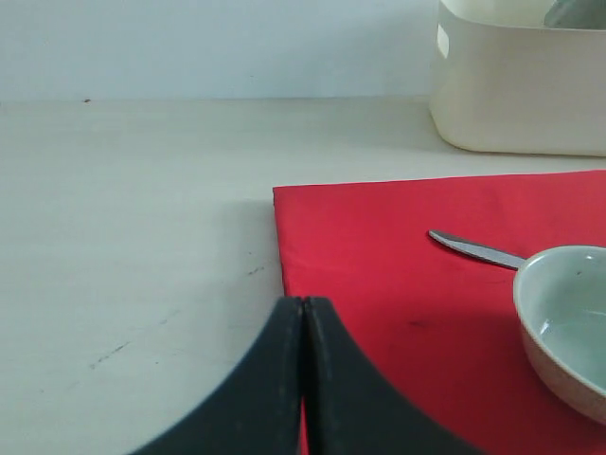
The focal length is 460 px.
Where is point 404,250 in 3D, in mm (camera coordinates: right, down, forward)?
(82, 35, 369)

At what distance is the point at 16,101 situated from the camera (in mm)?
644

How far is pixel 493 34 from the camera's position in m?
0.45

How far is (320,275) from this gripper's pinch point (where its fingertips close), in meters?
0.23

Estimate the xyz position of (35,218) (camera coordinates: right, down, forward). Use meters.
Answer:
(-0.243, 0.011, 0.431)

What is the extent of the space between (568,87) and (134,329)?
44.9cm

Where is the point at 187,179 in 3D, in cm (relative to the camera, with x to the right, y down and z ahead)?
(-11.9, -2.8, 48.6)

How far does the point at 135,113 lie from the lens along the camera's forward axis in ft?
2.04

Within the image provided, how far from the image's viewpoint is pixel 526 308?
0.947 feet

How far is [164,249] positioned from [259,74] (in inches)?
13.13

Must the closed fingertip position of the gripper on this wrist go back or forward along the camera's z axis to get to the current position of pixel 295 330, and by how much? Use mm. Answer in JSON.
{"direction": "back", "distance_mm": 23}

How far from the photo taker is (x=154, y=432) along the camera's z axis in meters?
0.27

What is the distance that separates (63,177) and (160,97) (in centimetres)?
20.9

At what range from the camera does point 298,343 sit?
3.63 inches

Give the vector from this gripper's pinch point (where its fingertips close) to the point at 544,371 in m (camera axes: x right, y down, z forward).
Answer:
(0.137, 0.062, 0.148)

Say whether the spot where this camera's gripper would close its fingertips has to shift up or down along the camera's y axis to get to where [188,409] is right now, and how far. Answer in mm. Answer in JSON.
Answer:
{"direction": "down", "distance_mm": 89}

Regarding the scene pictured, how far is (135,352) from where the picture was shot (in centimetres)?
31.3

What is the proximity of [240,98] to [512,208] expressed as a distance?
1.315ft

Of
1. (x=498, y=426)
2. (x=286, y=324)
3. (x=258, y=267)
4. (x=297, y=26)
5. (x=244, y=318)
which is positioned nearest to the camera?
(x=286, y=324)

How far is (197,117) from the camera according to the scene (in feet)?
2.00

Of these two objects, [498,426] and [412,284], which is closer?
[498,426]

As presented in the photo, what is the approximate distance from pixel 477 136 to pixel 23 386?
0.47 metres

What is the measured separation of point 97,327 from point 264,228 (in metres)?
0.16

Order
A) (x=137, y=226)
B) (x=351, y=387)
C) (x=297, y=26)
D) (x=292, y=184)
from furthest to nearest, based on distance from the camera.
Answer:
(x=297, y=26) → (x=292, y=184) → (x=137, y=226) → (x=351, y=387)

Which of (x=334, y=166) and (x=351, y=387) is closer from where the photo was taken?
(x=351, y=387)

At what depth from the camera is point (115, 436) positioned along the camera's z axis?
26.6 cm

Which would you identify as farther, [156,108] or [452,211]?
[156,108]
